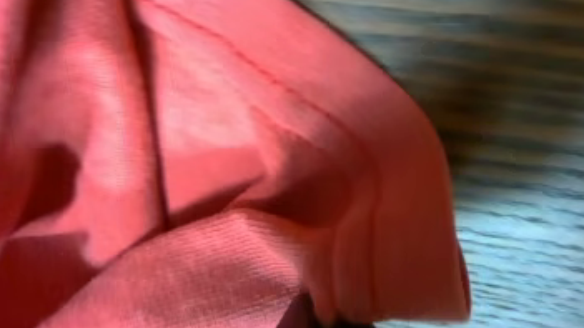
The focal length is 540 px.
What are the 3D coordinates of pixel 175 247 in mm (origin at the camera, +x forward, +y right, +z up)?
(111, -23, -16)

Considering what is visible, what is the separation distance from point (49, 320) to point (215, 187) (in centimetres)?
5.5

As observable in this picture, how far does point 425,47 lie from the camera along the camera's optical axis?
0.084 meters

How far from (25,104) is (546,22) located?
8.9cm

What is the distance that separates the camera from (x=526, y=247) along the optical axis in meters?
0.097

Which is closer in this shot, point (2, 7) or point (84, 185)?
point (2, 7)

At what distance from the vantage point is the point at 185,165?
0.351ft

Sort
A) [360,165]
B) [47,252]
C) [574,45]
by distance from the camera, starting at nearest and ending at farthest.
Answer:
[574,45]
[360,165]
[47,252]

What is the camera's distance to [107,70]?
3.83 inches

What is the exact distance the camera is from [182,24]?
0.093 meters

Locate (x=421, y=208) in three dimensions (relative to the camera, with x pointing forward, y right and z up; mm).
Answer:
(94, 23, -8)

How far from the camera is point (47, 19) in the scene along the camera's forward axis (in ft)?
0.306

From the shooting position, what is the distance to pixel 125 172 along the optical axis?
0.351 feet

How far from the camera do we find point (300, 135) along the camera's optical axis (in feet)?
0.313

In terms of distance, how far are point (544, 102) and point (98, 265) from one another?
9.6cm

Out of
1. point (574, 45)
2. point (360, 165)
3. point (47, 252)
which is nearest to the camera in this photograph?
point (574, 45)

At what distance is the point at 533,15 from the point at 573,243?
4.2cm

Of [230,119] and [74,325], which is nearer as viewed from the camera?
[230,119]

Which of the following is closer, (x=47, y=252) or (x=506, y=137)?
(x=506, y=137)

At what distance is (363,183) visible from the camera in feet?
0.316

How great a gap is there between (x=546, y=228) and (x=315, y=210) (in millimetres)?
41

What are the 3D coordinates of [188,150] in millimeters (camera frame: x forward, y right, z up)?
(105, -20, 3)

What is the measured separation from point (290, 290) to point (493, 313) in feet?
0.137
